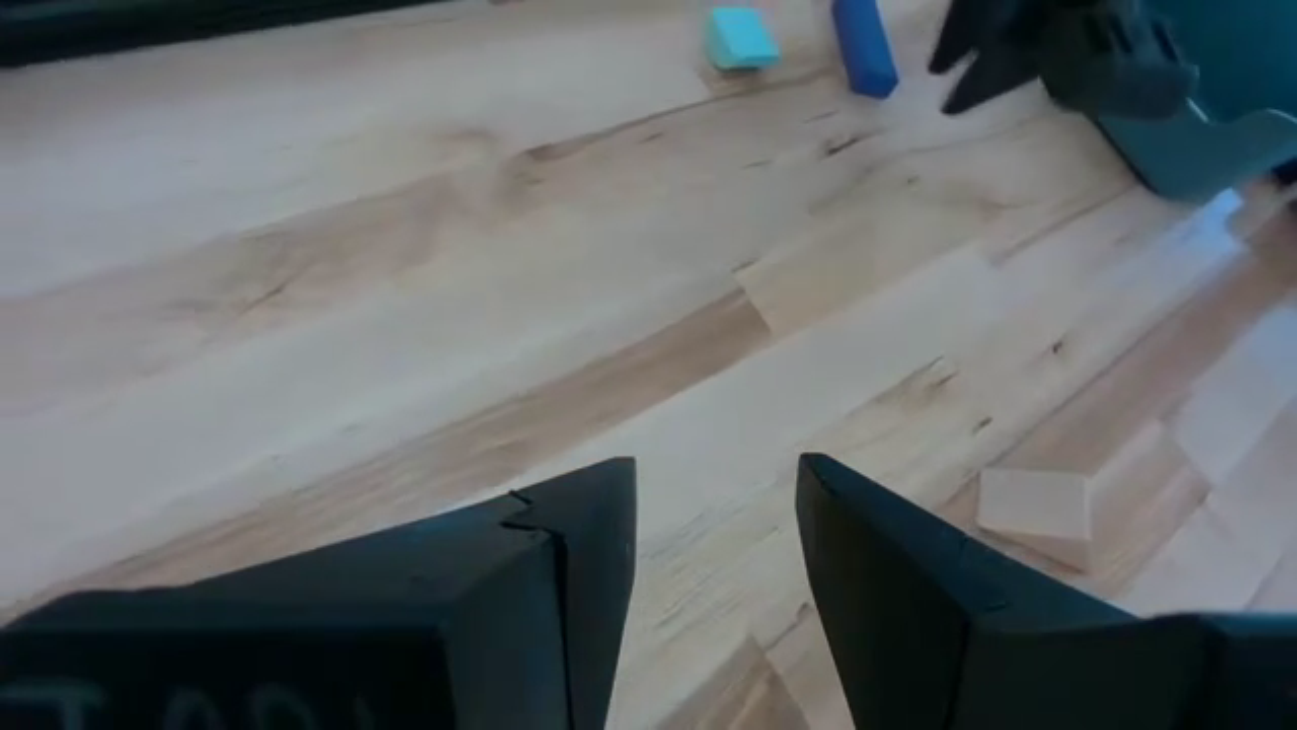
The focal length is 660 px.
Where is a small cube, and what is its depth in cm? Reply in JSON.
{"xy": [740, 43], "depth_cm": 34.4}
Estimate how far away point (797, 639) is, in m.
0.239
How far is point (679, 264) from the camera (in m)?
0.292
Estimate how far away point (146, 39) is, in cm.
26.0
